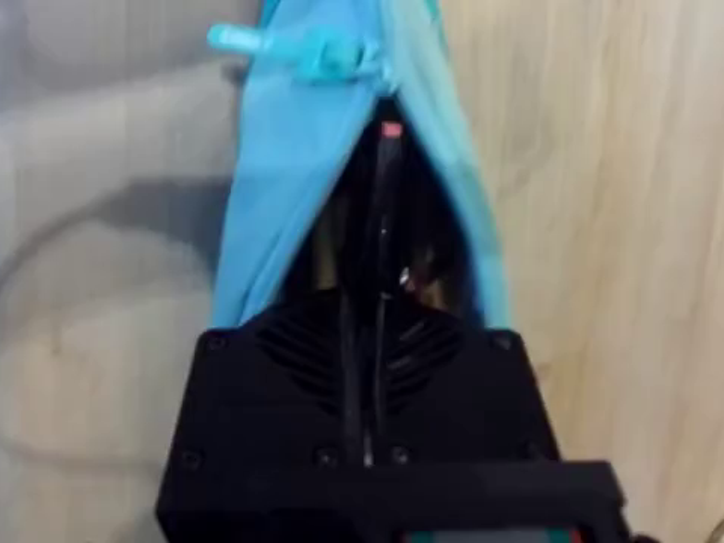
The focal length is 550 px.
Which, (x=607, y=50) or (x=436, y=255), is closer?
(x=436, y=255)

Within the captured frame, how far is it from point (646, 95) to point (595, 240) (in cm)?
8.2

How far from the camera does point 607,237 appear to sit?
307 mm

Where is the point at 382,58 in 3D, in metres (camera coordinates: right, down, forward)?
(0.007, -0.076, 0.194)

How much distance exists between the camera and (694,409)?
0.34 m

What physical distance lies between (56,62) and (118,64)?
0.03m

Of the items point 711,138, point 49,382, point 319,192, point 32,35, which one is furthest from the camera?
point 711,138

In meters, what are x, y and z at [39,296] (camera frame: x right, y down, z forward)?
(-0.147, 0.011, 0.251)

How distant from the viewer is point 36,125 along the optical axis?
9.39 inches

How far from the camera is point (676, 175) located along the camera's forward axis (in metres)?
0.31

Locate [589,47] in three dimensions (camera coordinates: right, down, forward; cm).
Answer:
(11.7, -11.6, 28.4)

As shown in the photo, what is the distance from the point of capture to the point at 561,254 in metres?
0.30

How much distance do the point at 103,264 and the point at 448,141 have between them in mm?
167

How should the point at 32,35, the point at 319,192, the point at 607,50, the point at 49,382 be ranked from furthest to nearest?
the point at 607,50 → the point at 49,382 → the point at 32,35 → the point at 319,192

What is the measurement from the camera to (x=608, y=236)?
0.31m

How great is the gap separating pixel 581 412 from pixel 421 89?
0.730 feet

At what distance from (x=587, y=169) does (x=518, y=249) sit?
0.187ft

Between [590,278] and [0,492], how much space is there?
320 millimetres

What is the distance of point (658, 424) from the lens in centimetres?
33.8

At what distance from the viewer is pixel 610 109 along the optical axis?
0.29 meters

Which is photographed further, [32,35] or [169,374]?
[169,374]

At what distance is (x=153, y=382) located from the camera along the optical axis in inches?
10.57

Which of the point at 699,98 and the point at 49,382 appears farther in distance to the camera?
the point at 699,98
